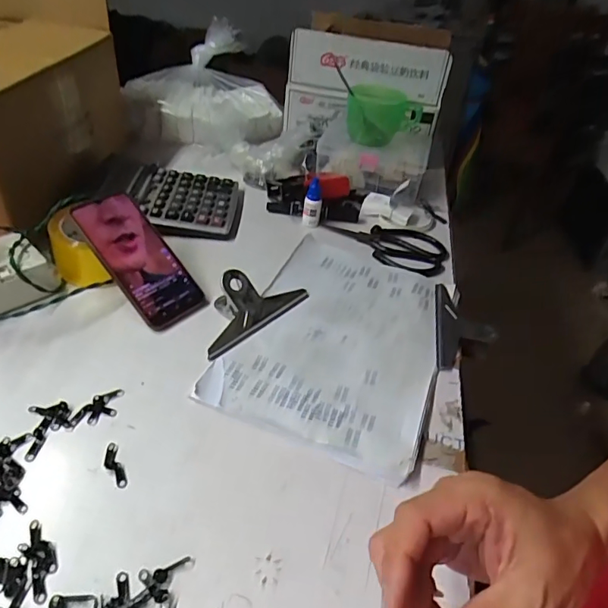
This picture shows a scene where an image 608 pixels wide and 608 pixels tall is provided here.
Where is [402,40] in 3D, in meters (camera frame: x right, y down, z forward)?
(0.163, -0.435, 0.808)

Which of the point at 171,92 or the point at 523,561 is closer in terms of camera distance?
the point at 523,561

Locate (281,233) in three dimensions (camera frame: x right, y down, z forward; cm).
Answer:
(-3.3, -10.4, 72.4)

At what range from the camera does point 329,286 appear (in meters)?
0.61

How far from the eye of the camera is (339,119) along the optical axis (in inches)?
33.98

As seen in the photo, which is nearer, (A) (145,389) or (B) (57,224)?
(A) (145,389)

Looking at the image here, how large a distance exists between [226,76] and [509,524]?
2.940ft

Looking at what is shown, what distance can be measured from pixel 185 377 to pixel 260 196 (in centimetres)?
38.4

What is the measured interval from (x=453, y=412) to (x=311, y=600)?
0.22m

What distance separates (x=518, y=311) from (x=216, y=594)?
1917mm

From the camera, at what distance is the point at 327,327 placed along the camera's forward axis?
1.786 ft

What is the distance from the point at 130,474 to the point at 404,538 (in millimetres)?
251

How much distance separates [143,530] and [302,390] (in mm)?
181

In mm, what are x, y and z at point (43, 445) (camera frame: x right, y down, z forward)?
(-219, 119, 411)

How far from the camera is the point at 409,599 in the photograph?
22.3cm

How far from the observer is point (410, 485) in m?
0.41

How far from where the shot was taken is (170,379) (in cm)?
48.5

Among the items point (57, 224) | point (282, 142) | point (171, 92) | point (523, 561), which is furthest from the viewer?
point (171, 92)

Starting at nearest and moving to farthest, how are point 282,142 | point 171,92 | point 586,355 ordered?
1. point 282,142
2. point 171,92
3. point 586,355

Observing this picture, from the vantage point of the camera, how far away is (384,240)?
27.64 inches

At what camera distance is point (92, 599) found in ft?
1.07

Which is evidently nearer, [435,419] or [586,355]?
[435,419]

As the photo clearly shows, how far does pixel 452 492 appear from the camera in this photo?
25.1 centimetres
